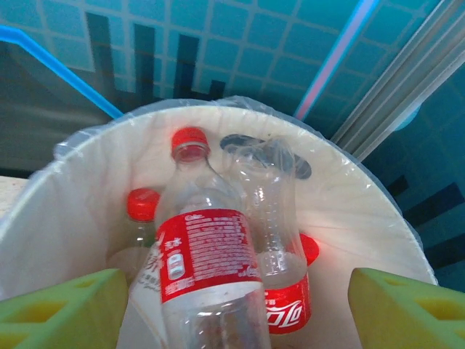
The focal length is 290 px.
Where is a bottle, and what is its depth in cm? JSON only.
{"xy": [212, 286], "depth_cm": 15.2}
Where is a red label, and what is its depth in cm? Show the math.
Pixel: (205, 249)
Opposite edges: (161, 260), (247, 241)
Span in pixels = sqrt((247 - 161)^2 + (260 - 241)^2) = 88 px
Real span ≈ 5.3 cm
Distance = focal length * real span / span in pixels = 290 * 5.3 / 88 = 17.5 cm
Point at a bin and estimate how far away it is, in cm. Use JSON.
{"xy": [60, 230], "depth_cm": 17.6}
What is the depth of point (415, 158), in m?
0.293
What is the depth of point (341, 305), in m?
0.253
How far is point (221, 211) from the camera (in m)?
0.180
